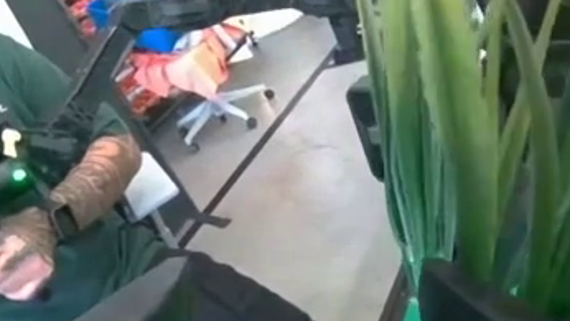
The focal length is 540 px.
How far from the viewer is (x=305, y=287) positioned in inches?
70.06

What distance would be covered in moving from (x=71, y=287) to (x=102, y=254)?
6.3 centimetres

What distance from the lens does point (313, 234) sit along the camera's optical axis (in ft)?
6.630

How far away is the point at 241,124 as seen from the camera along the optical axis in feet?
10.884

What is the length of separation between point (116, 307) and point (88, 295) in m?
0.690

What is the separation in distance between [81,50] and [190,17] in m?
1.416

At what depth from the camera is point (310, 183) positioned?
7.749ft

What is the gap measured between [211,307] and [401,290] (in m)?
0.440

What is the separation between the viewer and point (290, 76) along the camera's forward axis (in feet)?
12.055

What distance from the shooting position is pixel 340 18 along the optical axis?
35.01 inches

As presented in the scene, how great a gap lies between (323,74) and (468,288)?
343.4cm

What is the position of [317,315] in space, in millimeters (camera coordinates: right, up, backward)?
(99, -482, -1640)

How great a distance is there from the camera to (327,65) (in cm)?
363.0

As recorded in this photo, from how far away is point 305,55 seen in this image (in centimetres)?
397.3

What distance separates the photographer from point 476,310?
8.2cm

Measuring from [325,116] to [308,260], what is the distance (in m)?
1.214

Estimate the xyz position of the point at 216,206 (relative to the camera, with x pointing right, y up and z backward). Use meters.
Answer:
(-0.330, -0.224, -2.549)

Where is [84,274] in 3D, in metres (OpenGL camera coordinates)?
(-0.270, -0.153, -0.697)
